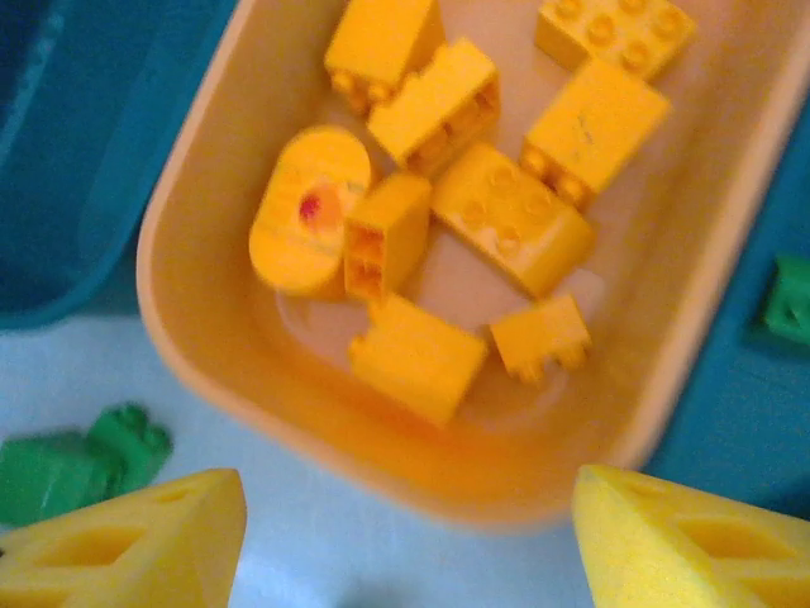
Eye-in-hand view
With pixel x increasing to the right, is the green lego at (122, 430)'s x-coordinate minus the image centre's x negative or positive?
negative
Facing the same way as the lens, would the green lego at (122, 430) be off to your right or left?
left
With the camera looking straight north, which compass direction, west or east, leads from the green brick at (786, 319) toward the yellow brick at (443, 108)?
west
